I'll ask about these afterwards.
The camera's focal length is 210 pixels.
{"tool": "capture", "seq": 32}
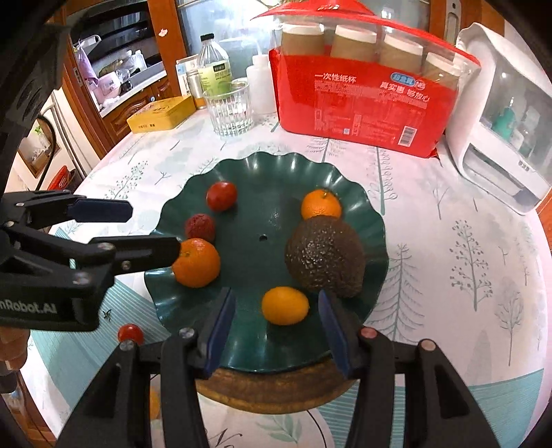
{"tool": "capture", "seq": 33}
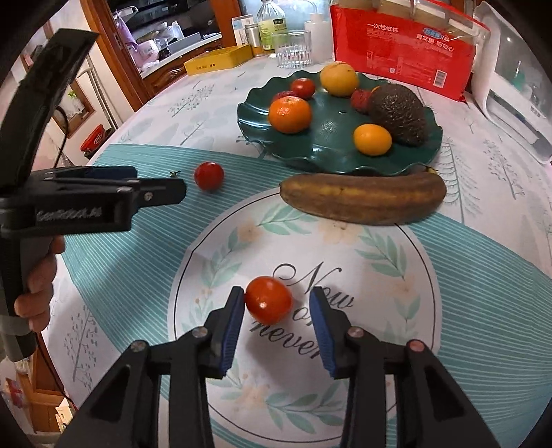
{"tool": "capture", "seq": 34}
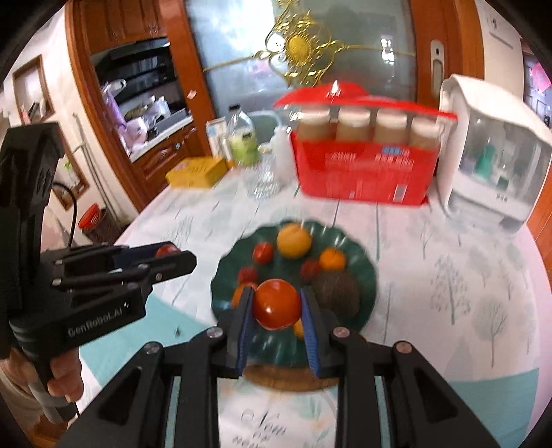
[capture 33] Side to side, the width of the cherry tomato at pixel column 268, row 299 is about 0.030 metres.
